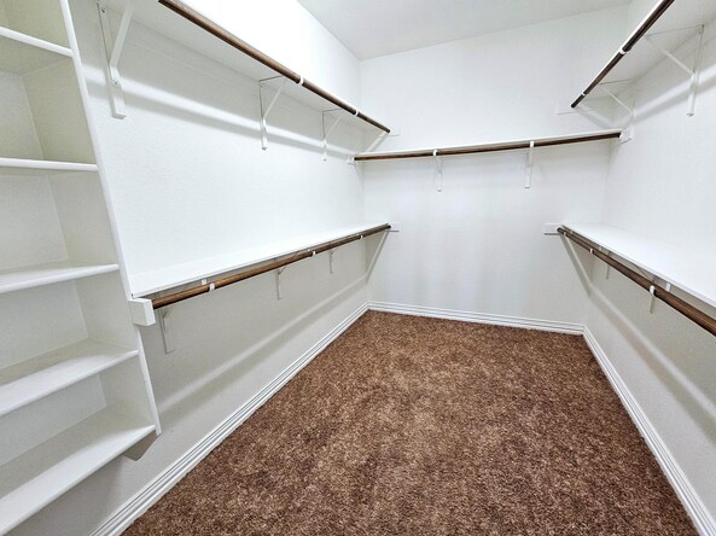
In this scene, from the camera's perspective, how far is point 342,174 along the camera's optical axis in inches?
113

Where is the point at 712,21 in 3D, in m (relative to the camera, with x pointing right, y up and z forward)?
(1.48, 1.03, 1.36)

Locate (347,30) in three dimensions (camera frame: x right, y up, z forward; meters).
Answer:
(-0.08, 1.84, 2.52)

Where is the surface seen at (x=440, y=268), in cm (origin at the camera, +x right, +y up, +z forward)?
(81, -1, 318)

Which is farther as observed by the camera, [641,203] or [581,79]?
[581,79]

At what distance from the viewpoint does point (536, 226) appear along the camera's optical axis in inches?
110

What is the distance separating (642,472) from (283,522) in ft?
5.18

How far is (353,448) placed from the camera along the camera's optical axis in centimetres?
163

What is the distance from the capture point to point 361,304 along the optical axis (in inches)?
134

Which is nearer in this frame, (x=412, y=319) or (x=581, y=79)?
(x=581, y=79)

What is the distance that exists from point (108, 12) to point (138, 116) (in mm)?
327

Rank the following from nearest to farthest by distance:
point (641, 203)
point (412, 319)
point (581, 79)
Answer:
1. point (641, 203)
2. point (581, 79)
3. point (412, 319)

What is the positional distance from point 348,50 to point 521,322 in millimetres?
2898

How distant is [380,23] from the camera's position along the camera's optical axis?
243 centimetres

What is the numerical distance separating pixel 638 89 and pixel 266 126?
2.36 metres

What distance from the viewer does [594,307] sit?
258 centimetres

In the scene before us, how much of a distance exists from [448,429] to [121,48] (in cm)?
218

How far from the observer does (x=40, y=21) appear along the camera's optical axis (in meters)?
0.88

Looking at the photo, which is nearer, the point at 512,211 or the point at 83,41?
the point at 83,41

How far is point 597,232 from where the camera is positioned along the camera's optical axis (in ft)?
6.59

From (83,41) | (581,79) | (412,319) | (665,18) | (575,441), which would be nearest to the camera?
(83,41)

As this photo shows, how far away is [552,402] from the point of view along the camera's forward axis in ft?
6.35

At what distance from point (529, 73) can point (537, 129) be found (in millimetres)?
443
